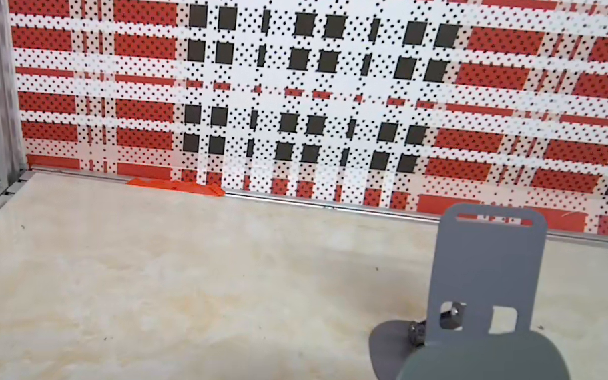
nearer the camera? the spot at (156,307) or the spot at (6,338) spot at (6,338)
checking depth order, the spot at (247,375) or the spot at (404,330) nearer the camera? spot at (247,375)
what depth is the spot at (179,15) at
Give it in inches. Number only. 17.7
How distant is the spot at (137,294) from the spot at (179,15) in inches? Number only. 10.8
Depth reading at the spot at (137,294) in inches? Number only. 12.9
